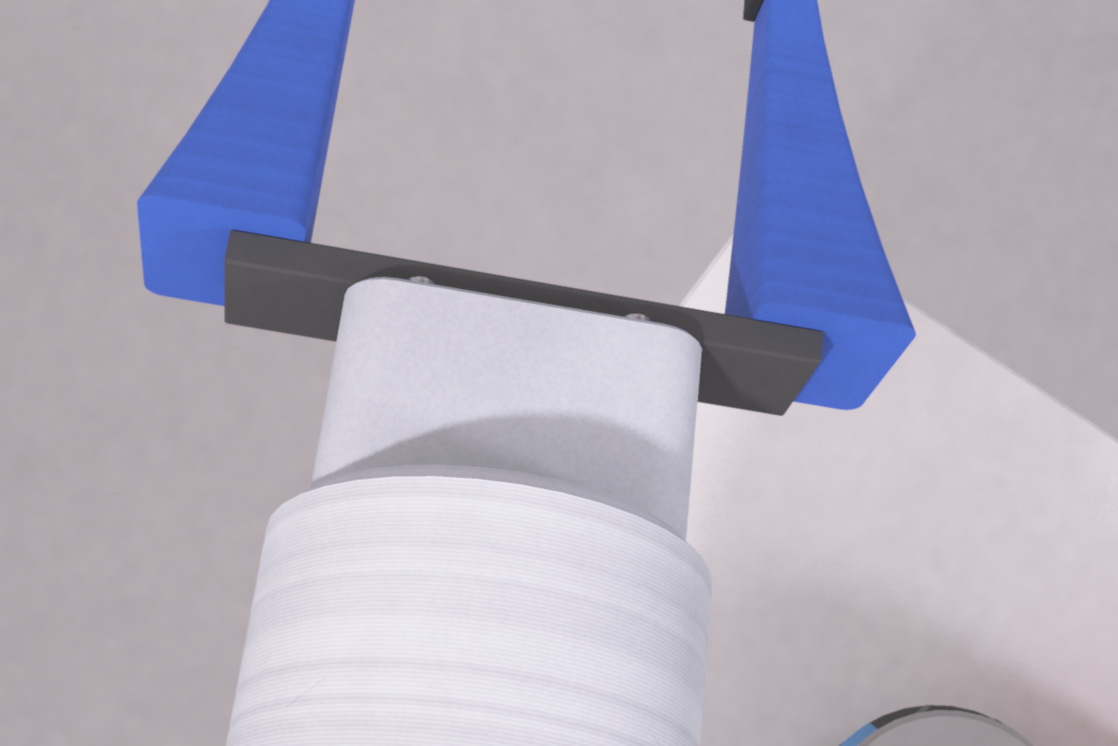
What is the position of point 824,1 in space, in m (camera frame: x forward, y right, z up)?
(1.676, 0.240, 0.335)

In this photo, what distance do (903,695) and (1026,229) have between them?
1.021 metres

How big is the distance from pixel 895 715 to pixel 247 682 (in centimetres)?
35.7

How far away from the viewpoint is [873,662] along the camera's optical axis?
2.171ft

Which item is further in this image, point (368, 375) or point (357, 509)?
point (368, 375)

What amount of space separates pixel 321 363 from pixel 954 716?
43.35 inches

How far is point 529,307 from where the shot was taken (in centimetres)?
28.3

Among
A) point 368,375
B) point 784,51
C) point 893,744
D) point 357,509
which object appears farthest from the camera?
point 893,744

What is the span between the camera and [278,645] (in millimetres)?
253

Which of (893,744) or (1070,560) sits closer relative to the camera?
(893,744)

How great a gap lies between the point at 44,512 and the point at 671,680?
1.401m

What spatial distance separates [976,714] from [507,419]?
32.8 centimetres

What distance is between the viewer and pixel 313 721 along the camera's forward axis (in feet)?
0.795

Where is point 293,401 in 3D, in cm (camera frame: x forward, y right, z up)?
(159.6, -22.8, -2.4)

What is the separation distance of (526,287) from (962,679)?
1.364 ft

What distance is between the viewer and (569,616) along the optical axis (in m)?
0.246

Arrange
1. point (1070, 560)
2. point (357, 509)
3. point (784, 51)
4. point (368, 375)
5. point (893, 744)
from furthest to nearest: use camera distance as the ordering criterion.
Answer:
point (1070, 560)
point (893, 744)
point (784, 51)
point (368, 375)
point (357, 509)

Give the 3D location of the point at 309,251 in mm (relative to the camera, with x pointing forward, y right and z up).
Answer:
(286, -38, 19)

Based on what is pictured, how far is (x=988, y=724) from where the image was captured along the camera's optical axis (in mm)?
556

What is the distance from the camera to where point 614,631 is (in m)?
0.249

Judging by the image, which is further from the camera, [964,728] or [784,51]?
[964,728]

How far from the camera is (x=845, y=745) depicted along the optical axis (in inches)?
22.64

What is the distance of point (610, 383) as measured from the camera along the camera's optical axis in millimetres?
280
